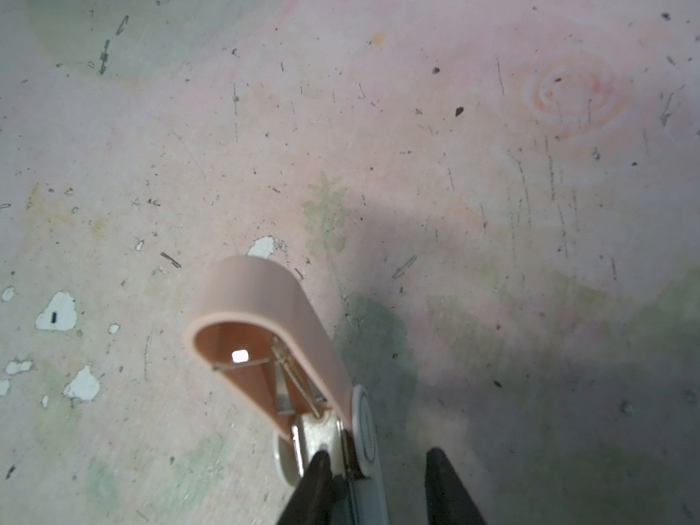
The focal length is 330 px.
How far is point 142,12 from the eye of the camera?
19.6 centimetres

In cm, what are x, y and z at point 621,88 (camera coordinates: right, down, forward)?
(11.0, -6.6, 12.8)

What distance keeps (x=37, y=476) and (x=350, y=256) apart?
15.5cm

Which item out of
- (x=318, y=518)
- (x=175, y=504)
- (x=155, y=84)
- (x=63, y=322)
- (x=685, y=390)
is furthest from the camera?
(x=155, y=84)

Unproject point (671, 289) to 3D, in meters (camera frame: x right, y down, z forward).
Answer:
(0.113, 0.009, 0.106)

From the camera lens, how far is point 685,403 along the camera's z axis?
97 mm

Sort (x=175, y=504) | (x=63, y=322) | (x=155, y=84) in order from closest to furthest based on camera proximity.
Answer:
(x=175, y=504)
(x=63, y=322)
(x=155, y=84)

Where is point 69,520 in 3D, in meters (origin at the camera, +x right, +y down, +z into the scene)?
(-0.111, 0.096, 0.134)

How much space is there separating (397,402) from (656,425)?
0.086m

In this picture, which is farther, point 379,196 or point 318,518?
point 379,196

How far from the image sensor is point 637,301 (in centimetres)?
10.8

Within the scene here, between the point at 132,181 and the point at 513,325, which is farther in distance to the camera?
the point at 132,181

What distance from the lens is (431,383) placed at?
0.116 meters

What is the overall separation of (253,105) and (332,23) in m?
0.054

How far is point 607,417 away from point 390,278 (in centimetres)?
8.6

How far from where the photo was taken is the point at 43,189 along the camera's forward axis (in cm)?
18.0

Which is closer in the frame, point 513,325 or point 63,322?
point 513,325

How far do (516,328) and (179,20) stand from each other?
0.723 ft

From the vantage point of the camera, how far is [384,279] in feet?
0.425

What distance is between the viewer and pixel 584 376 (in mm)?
106

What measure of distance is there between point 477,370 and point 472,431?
0.064ft

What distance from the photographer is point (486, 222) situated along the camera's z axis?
0.414 feet

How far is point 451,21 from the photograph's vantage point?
15.2 centimetres
